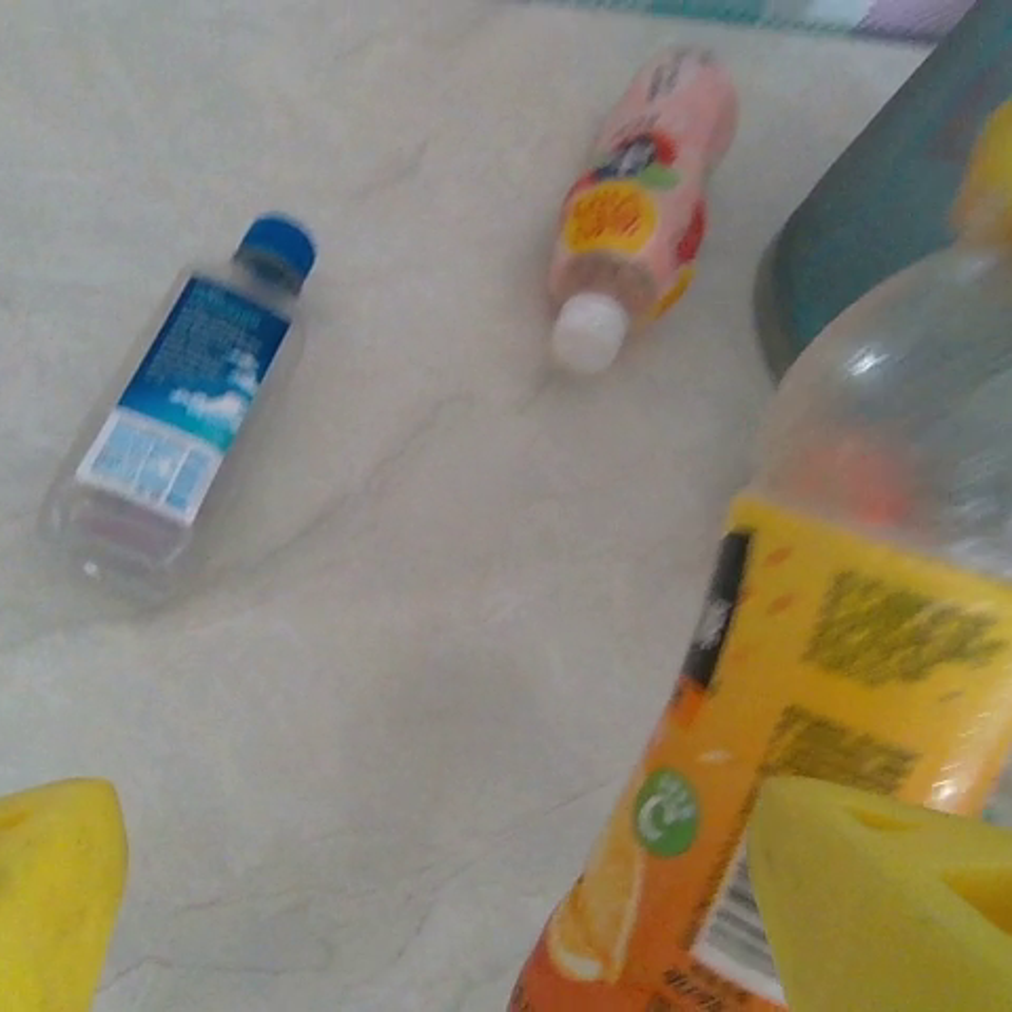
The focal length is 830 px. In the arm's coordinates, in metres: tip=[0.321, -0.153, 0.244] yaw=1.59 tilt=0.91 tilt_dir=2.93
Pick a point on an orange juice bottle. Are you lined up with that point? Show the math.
Orange juice bottle: at (823, 715)
Going straight down, the gripper lands at: (252, 863)
Gap right in the picture ≈ 0.071 m
Gap up in the picture ≈ 0.019 m
Picture right, in the arm's axes = (cos(yaw), sin(yaw)) = (cos(1.59), sin(1.59)) = (-0.019, 1.000)
Picture up, in the arm's axes = (-sin(yaw), cos(yaw)) = (-1.000, -0.019)
Move = gap right × picture right + gap up × picture up = 0.071 × (-0.019, 1.000) + 0.019 × (-1.000, -0.019) = (-0.020, 0.071) m
Target = tip + move = (0.321, -0.153) + (-0.020, 0.071) = (0.301, -0.082) m
Distance to move = √((-0.020)² + 0.071²) = 0.074 m
Lined up (within 0.02 m)? 0.074 ≥ 0.02, so no
